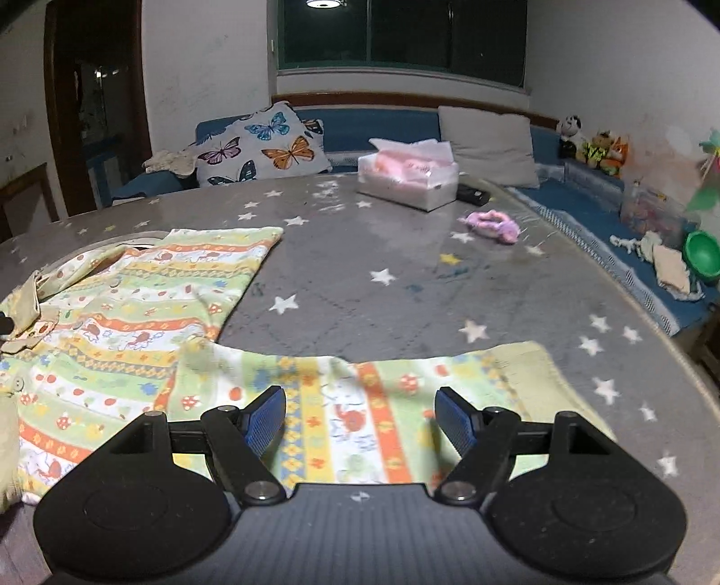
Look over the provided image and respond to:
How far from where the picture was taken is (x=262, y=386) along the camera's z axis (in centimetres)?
18.5

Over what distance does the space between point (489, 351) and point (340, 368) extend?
0.10 meters

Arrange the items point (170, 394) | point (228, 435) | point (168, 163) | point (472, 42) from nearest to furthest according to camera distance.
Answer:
point (228, 435), point (170, 394), point (168, 163), point (472, 42)

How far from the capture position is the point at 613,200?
4.432 ft

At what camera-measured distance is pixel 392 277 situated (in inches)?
11.30

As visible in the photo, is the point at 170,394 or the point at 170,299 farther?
the point at 170,299

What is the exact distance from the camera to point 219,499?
0.05 meters

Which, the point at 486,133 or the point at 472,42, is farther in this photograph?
the point at 472,42

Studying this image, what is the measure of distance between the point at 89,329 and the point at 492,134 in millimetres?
1945

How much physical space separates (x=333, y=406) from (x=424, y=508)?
129 millimetres

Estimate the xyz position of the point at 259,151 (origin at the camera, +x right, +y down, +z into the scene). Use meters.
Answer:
(-0.451, -0.731, 1.350)

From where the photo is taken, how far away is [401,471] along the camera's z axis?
0.15m

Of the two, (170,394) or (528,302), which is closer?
(170,394)

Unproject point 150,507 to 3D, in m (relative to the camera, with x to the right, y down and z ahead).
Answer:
(-0.037, 0.034, 0.043)

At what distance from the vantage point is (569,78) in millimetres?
1578

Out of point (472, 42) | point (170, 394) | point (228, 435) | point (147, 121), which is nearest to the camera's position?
point (228, 435)

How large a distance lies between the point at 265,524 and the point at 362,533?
16 millimetres

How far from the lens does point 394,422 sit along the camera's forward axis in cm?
16.8

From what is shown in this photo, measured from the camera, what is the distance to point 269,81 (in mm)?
1549

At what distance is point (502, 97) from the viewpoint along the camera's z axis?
6.901 ft

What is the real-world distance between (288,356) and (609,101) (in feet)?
7.73

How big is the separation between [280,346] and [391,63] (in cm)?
265.1

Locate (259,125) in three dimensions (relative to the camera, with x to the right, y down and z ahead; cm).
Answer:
(-47.6, -89.5, 137.9)
